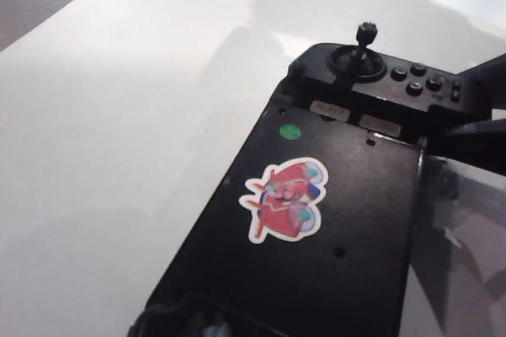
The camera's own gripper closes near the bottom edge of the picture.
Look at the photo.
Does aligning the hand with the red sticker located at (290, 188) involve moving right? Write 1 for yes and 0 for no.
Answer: 1
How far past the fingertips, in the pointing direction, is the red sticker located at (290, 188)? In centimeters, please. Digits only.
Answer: 7.4
